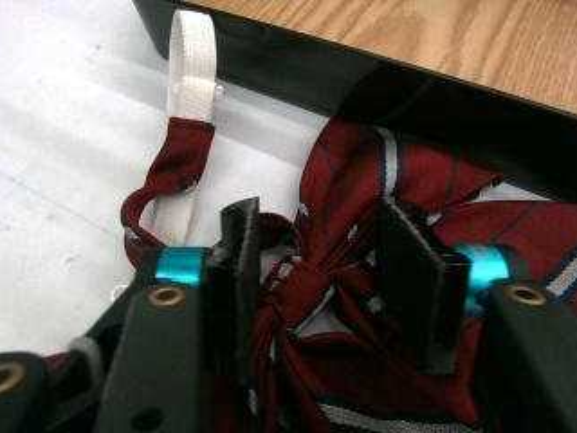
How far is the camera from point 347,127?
129 millimetres

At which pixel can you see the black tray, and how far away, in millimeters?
(276, 62), 132 millimeters

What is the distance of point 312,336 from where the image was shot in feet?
0.282

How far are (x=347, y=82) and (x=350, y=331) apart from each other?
0.248 feet

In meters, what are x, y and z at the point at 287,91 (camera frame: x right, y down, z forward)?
(0.000, -0.045, 0.141)

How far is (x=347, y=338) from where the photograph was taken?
0.085m

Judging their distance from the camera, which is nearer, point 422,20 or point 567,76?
point 567,76

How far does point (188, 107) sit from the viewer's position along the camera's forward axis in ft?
0.391

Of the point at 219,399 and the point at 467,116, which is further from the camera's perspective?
the point at 467,116

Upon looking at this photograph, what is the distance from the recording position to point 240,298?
70 millimetres

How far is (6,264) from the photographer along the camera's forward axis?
4.80 inches

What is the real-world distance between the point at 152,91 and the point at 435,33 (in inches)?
4.42

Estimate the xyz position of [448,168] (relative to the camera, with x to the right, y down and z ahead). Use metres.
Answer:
(0.046, -0.014, 0.115)

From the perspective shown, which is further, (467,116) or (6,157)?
(6,157)

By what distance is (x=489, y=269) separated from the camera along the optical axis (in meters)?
0.072

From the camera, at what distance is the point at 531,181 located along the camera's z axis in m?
0.116

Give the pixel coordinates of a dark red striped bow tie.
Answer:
(330,298)

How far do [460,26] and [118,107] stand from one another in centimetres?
13.6

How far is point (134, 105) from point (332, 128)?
8.2cm
